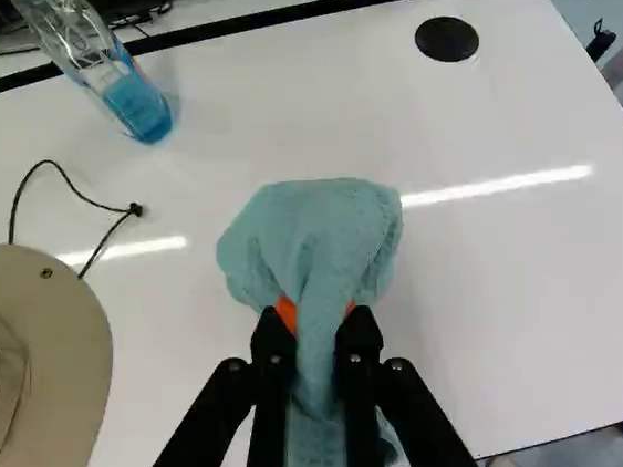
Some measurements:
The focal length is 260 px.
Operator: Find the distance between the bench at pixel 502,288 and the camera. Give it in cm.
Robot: 27.6 centimeters from the camera.
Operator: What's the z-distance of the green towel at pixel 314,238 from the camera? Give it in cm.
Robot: It's 13.0 centimeters away.
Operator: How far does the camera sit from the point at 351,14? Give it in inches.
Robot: About 16.9 inches from the camera.
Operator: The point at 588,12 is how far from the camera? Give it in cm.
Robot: I'd estimate 147.7 centimeters.
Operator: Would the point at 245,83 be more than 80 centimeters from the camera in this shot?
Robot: No
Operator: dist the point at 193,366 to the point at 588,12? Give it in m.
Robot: Somewhere around 2.494 meters.
